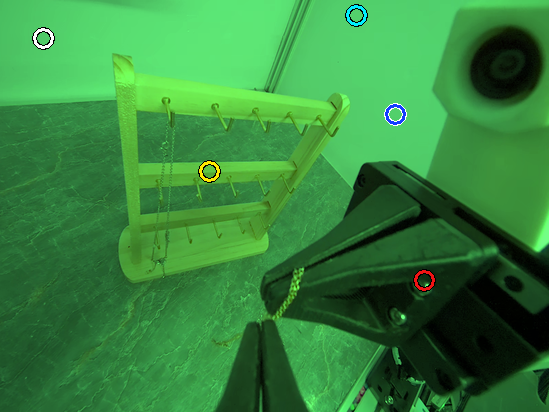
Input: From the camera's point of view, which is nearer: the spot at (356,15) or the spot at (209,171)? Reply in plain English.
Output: Between the spot at (356,15) and the spot at (209,171), the one closer to the camera is the spot at (209,171).
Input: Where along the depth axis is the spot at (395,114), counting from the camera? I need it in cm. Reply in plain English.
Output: The camera is separated from the spot at (395,114) by 63.4 cm.
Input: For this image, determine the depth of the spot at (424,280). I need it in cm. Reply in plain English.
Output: As far as I can tell, the spot at (424,280) is 8.3 cm from the camera.
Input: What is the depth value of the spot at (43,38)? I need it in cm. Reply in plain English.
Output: The spot at (43,38) is at a depth of 39.3 cm.
